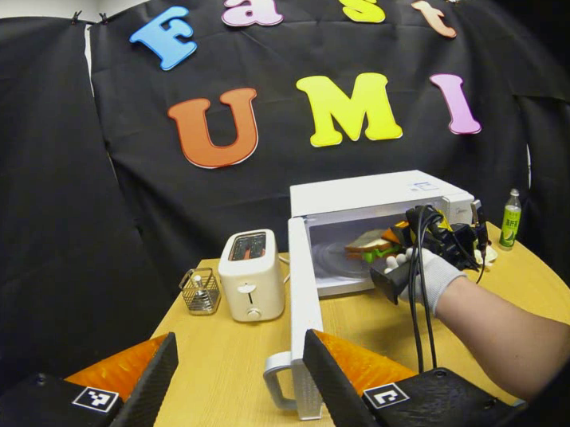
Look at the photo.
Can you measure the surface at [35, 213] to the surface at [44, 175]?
approx. 13.0 cm
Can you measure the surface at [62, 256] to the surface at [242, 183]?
approx. 63.5 cm
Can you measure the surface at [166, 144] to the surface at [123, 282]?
approx. 55.5 cm
